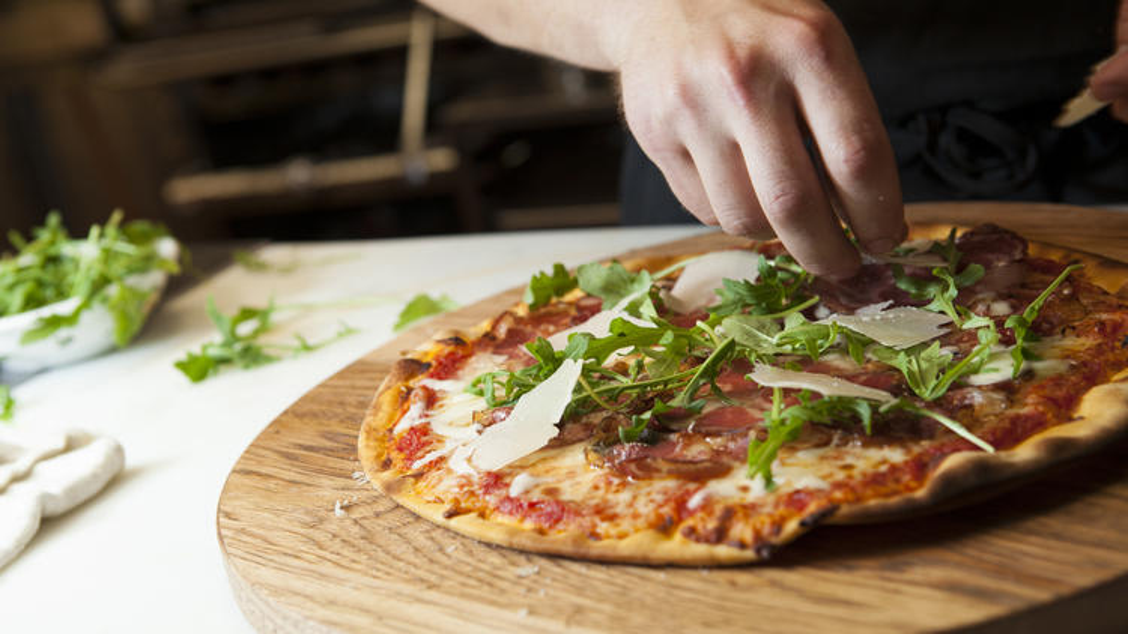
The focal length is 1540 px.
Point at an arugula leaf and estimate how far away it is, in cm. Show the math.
Pixel: (245, 343)
Edge pixels: (173, 364), (355, 329)
Size in the image = sqrt((355 - 173)^2 + (364 - 329)^2) = 185 px
Physical size ≈ 9.0 cm
Depth = focal length * physical size / size in the image = 1540 * 9.0 / 185 = 74.9 cm
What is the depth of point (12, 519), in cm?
58.8
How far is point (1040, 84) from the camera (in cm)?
72.9
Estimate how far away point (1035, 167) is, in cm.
72.0
